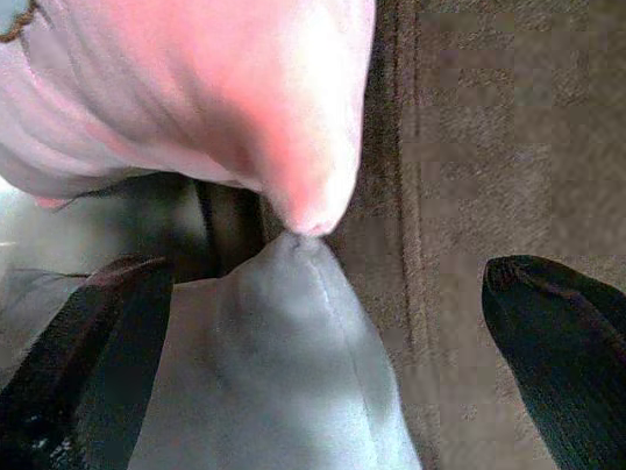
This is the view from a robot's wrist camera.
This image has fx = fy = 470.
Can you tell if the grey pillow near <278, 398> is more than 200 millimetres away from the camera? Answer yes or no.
No
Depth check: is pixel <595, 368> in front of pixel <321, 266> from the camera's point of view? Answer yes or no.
Yes
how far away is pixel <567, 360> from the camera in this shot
81 millimetres
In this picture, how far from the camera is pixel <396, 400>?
129 millimetres
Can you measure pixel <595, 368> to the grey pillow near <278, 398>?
75 millimetres
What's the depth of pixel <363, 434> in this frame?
123 millimetres
